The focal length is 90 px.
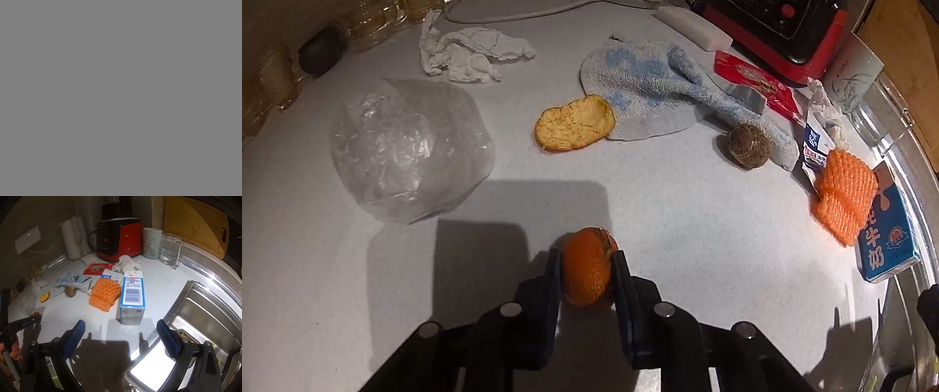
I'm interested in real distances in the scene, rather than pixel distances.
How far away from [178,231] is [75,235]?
1.802 ft

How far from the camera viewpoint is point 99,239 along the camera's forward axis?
364 millimetres

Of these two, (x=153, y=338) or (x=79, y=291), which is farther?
(x=79, y=291)

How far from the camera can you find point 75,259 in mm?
457

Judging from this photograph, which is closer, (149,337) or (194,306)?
(149,337)

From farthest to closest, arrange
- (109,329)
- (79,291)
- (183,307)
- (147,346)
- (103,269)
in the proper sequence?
(103,269), (79,291), (183,307), (109,329), (147,346)

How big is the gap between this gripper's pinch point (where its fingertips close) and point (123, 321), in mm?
53

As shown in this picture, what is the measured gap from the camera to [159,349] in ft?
0.485

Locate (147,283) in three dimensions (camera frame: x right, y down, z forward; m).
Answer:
(0.080, -0.035, 0.272)

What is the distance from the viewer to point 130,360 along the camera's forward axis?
0.449 ft

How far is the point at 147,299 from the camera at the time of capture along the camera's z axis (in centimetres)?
23.0

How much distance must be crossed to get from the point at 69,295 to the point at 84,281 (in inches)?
2.90

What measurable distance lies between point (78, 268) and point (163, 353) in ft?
1.474

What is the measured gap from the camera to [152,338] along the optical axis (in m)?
0.162

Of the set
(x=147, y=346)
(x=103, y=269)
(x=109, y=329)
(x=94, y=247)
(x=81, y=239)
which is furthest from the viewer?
(x=94, y=247)

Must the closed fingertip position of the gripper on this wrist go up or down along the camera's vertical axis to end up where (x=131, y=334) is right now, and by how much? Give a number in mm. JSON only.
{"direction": "down", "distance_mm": 42}

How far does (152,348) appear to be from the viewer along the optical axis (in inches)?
5.90

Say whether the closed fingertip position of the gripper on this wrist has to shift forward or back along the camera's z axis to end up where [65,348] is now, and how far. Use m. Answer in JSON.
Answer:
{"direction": "back", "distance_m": 0.070}

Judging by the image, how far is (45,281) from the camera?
13.41 inches

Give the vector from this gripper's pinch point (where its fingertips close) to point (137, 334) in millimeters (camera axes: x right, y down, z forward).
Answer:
(32, 42, 43)

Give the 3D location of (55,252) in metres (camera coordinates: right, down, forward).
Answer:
(-0.448, -0.292, 0.475)

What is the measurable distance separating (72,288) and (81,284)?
3.1 cm

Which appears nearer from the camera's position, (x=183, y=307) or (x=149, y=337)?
(x=149, y=337)

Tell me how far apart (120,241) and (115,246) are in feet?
0.098

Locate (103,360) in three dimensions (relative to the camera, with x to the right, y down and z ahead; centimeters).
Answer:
(-3.2, 12.2, 14.1)

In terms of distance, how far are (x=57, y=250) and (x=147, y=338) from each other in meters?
0.701

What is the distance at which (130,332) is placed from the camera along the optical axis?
176 mm
